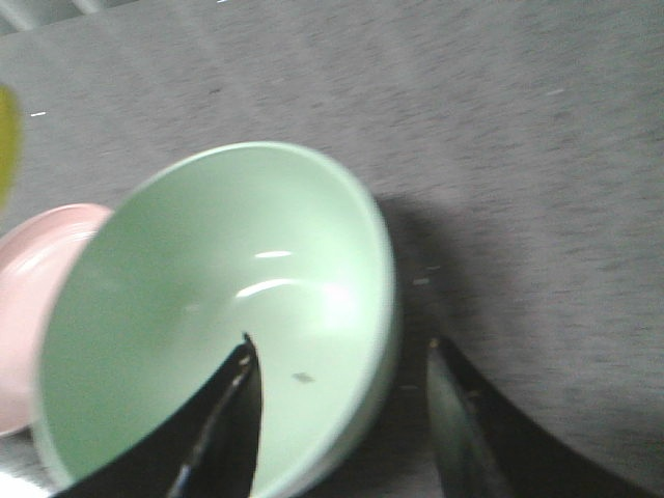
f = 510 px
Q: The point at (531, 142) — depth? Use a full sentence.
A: The point at (531, 142) is at a depth of 33.2 cm.
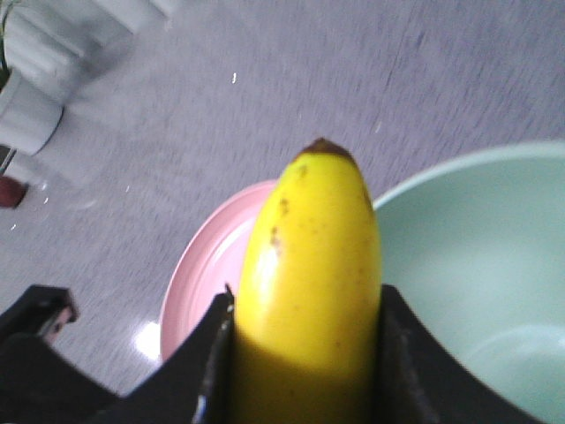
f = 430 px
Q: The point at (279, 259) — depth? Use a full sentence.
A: The point at (279, 259) is at a depth of 9.0 cm.
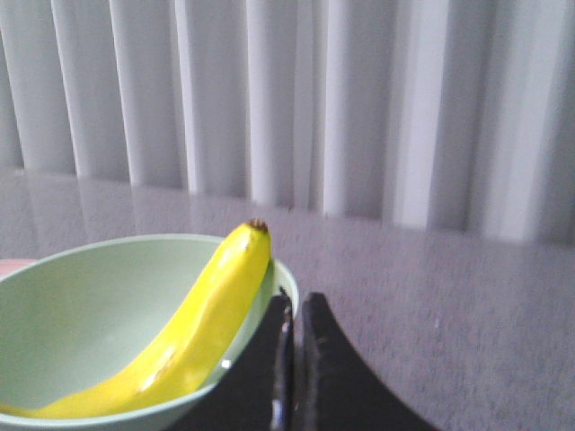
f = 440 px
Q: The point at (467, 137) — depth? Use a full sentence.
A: The point at (467, 137) is at a depth of 60.5 cm.
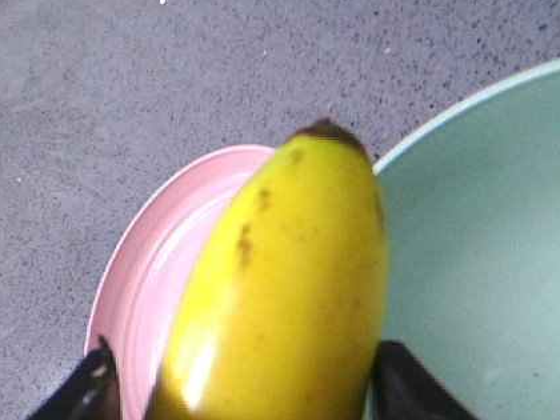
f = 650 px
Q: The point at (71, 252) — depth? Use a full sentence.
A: The point at (71, 252) is at a depth of 51.1 cm.
